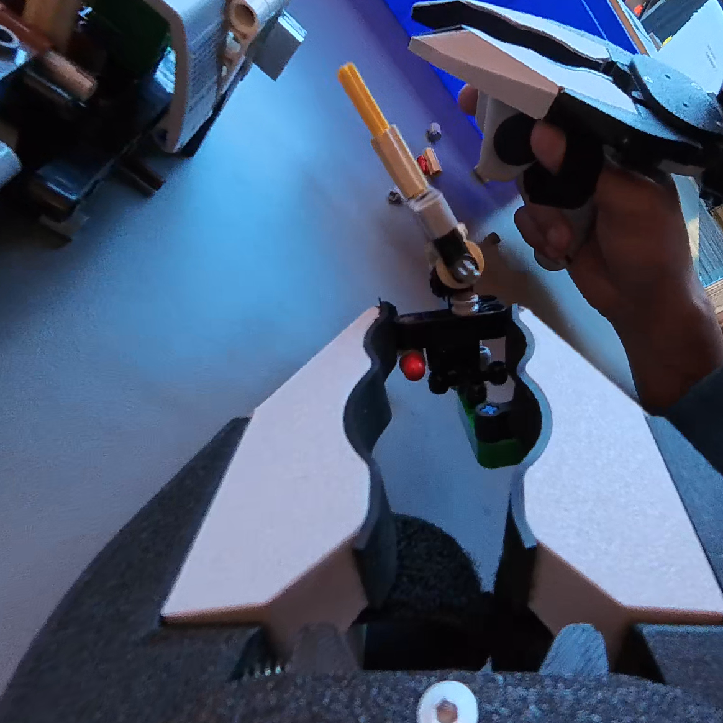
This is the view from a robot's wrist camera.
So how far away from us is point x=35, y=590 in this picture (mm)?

111 mm.

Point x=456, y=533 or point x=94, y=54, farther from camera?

Point x=456, y=533.

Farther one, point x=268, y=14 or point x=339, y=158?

Point x=339, y=158.

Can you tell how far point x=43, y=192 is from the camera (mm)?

114 mm.

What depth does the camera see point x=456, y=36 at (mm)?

205 mm.

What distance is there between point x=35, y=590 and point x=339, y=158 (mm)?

195 mm.

